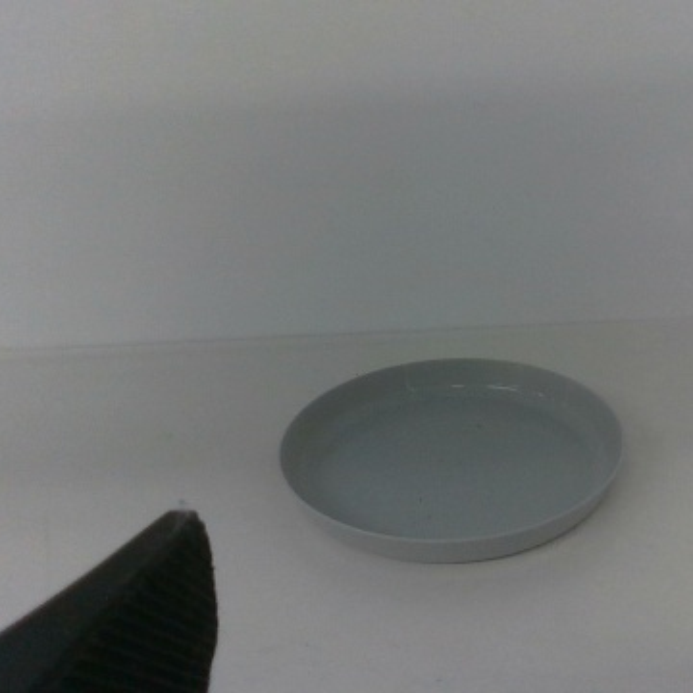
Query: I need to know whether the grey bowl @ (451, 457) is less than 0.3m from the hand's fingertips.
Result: no
